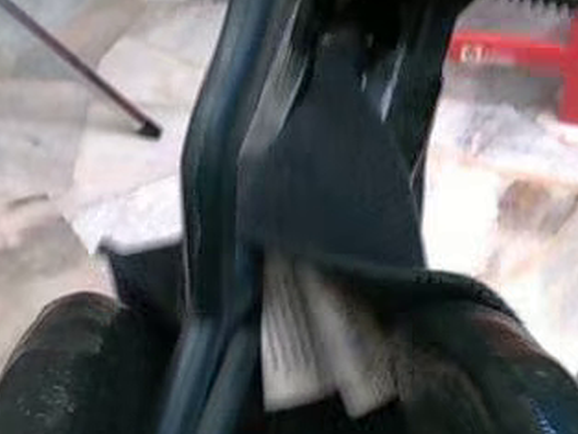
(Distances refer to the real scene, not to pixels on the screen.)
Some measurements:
Q1. What distance is there between the spot at (267,319) and the spot at (369,280)? A rough figure will do. Reply in plain English.
A1. Just about 14 millimetres.

Q2. Camera distance of the spot at (72,170)? A rough figure will do. Reply in plain English.
A2. The depth is 1153 millimetres.

Q3. Out of the spot at (258,262) and the spot at (74,124), which is closer in? Reply in plain English.
A3. The spot at (258,262) sits closer.

Q4. So how far is the spot at (2,153) from the spot at (107,208)? A rough figure will do. Reply in plain English.
A4. Roughly 227 millimetres in a straight line.

Q5. Of the two, the spot at (2,153) and the spot at (369,280), which is closest to the camera? Reply in plain English.
A5. Should be the spot at (369,280).

Q6. Depth estimate for the spot at (107,208), please. A rough figure will do. Reply in plain English.
A6. 1107 millimetres from the camera.

